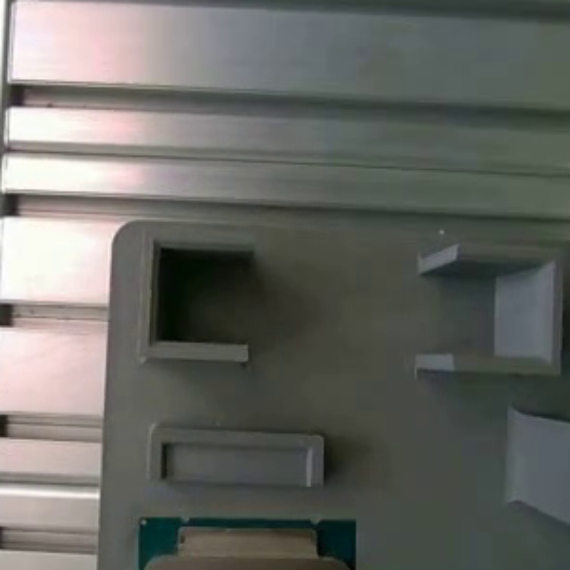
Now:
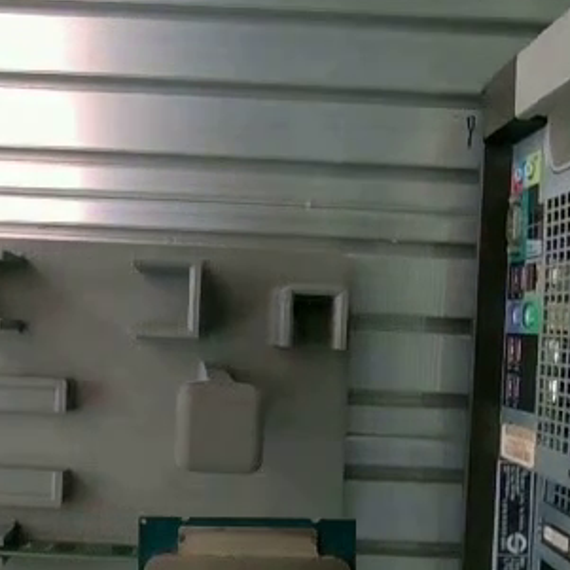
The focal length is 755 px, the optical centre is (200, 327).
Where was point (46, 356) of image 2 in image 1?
[278, 401]
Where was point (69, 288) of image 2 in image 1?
[315, 300]
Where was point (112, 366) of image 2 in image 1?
[380, 415]
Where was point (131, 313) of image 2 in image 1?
[408, 336]
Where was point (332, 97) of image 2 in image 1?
out of view
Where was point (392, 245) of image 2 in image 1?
out of view
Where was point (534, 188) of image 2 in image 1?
out of view
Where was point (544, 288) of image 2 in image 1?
out of view
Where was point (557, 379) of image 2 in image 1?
out of view
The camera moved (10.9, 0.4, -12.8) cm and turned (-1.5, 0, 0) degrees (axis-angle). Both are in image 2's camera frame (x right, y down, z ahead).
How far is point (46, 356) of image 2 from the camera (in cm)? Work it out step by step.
In image 1: (278, 401)
Lens distortion: small
Without the rotation = (278, 401) rotated by (1.5, 0, 0) degrees = (278, 381)
Disparity in x = 278 - 46 = 232 px
Pixels from centre = 278 - 200 = 78 px
Depth = (focal length * move right - pixels from centre * move ahead) / disparity = (755 * 10.9 - 78 * (-12.8)) / 232 = (8229.5 - (-998.4)) / 232 = 9227.9 / 232 = 39.8 cm
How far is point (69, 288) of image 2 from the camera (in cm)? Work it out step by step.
In image 1: (315, 300)
Lens distortion: small
Without the rotation = (315, 300) rotated by (1.5, 0, 0) degrees = (315, 280)
Disparity in x = 315 - 69 = 246 px
Pixels from centre = 315 - 200 = 115 px
Depth = (focal length * move right - pixels from centre * move ahead) / disparity = (755 * 10.9 - 115 * (-12.8)) / 246 = (8229.5 - (-1472)) / 246 = 9701.5 / 246 = 39.4 cm
